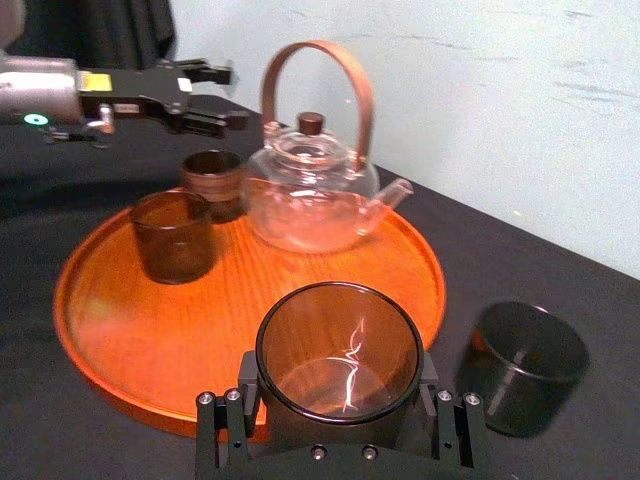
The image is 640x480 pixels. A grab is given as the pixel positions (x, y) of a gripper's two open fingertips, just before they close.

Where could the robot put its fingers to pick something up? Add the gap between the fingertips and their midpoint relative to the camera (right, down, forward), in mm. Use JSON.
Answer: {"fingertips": [[122, 245], [224, 230]], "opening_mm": 87, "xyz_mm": [-131, -8, 351]}

